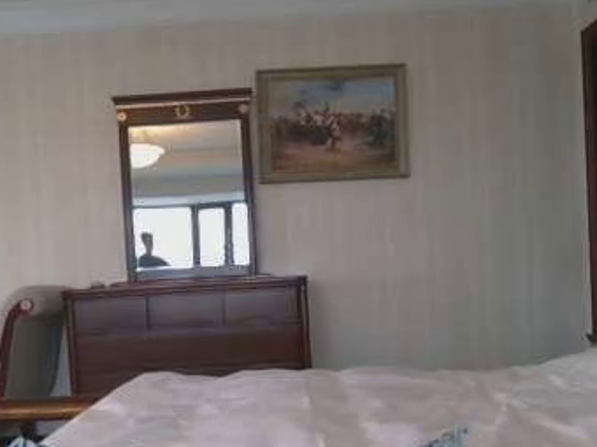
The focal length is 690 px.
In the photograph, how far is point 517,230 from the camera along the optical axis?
12.647ft

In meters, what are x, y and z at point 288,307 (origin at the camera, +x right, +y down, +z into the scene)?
(-0.048, 0.401, 3.270)

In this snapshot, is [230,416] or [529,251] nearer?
[230,416]

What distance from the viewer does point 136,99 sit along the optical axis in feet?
12.201

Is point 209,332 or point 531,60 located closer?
point 209,332

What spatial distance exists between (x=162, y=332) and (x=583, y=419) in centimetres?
242.3

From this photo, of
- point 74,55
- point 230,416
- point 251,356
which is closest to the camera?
point 230,416

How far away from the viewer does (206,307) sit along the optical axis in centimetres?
324.6

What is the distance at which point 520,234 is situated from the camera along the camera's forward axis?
12.643ft

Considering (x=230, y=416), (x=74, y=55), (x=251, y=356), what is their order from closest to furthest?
1. (x=230, y=416)
2. (x=251, y=356)
3. (x=74, y=55)

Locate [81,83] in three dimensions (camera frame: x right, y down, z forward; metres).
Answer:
(-1.172, -0.752, 3.782)

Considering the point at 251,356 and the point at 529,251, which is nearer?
the point at 251,356

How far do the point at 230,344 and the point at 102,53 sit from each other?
69.01 inches

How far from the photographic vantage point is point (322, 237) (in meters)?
3.791

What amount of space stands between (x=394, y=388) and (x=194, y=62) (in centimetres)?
276.9

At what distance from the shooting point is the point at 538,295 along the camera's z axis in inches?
150.63

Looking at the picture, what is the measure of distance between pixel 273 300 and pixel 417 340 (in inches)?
37.47

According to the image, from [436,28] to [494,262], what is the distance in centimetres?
130.1

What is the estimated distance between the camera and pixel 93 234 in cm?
371.1

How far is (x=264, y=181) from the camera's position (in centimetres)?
379.2

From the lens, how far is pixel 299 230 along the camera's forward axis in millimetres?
3787

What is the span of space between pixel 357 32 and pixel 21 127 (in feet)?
6.166

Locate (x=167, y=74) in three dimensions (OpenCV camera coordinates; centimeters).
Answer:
(-70.9, -79.7, 381.7)
